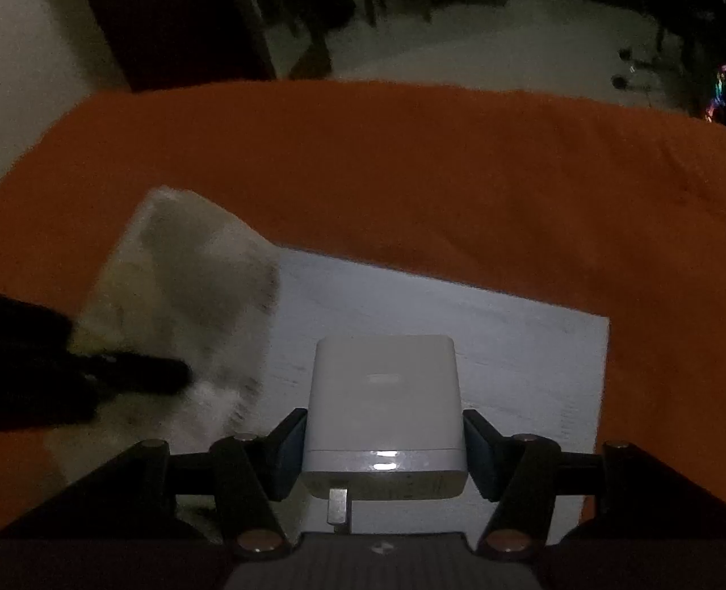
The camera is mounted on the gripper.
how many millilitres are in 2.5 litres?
There are 2500 millilitres in 2.5 litres.
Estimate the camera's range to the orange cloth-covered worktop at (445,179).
51 centimetres
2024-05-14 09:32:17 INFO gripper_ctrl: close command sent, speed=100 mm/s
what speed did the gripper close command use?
The close command used a speed of 100 mm/s.
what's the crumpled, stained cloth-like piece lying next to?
It's next to the flat white sheet, overlapping its left edge.
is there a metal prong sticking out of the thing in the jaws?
Yes, a metal prong sticks out of its lower side.
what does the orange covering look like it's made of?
It looks like fabric.
